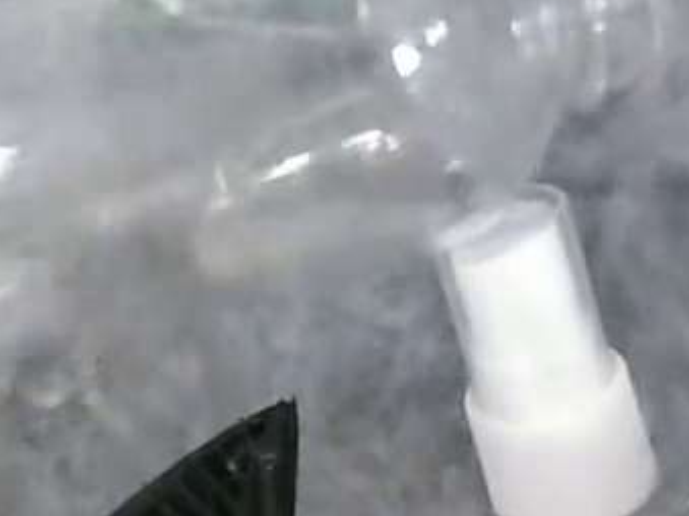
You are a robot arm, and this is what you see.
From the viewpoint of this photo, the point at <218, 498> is 11.2 cm away.
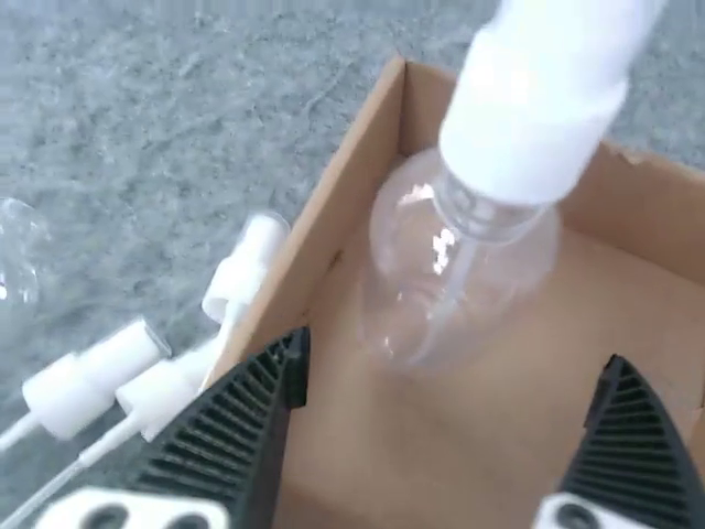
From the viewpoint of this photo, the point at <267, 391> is 10.6 cm away.
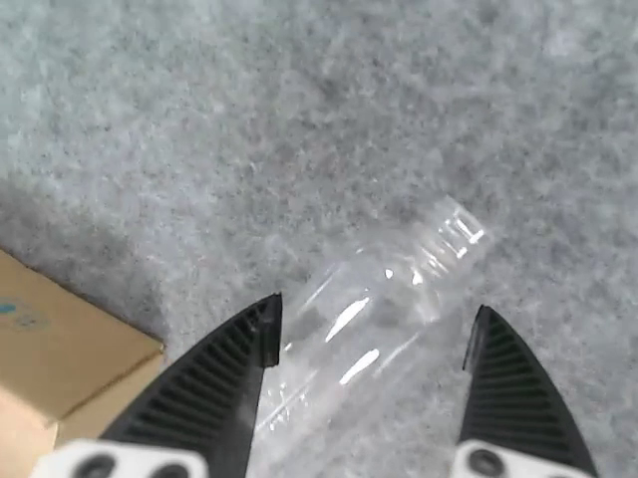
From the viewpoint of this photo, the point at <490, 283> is 14.4 cm away.
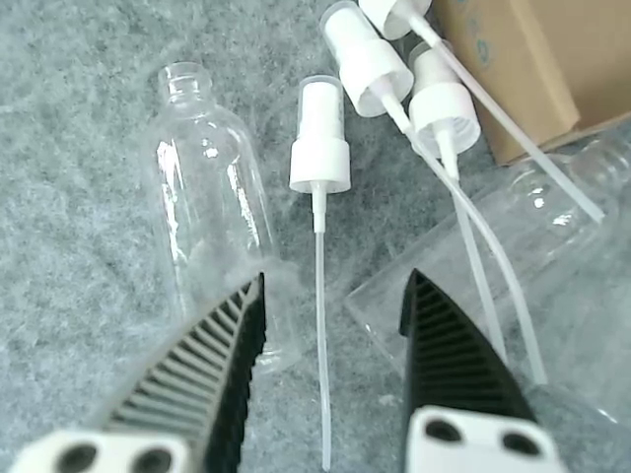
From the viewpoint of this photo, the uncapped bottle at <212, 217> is 17.2 cm away.
